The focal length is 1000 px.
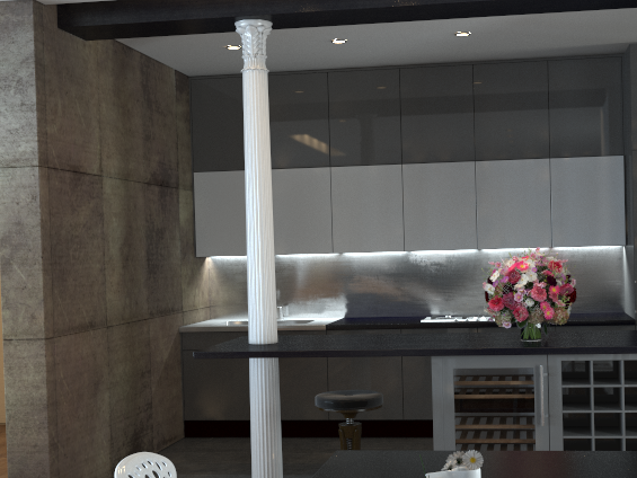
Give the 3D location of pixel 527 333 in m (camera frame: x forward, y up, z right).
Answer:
(5.70, -0.54, 1.21)

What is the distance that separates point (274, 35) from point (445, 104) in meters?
1.76

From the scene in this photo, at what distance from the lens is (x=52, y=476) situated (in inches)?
234

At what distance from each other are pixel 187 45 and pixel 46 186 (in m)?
1.82

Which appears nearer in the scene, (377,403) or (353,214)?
(377,403)

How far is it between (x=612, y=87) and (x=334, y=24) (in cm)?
276

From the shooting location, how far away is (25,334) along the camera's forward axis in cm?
596

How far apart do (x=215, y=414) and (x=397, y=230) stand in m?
2.10

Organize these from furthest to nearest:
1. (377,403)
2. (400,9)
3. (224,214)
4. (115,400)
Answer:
(224,214) > (115,400) > (400,9) > (377,403)

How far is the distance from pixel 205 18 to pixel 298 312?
3.38m

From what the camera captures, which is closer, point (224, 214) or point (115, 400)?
point (115, 400)

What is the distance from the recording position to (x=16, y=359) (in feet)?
19.6

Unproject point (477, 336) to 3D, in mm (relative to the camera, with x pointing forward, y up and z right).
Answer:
(6130, -604, 985)

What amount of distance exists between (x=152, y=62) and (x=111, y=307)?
6.68ft

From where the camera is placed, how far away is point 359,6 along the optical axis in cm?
586

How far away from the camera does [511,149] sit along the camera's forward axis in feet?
26.3

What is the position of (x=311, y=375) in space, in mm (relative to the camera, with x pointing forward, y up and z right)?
(7925, -1088, -52)

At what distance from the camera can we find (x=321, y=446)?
24.8ft

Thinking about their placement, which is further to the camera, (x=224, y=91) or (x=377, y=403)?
(x=224, y=91)

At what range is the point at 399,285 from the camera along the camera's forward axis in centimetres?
858

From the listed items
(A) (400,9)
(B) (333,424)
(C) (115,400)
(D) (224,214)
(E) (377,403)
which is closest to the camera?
(E) (377,403)

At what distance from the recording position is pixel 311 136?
836 cm

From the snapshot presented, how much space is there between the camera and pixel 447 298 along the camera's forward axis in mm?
8492
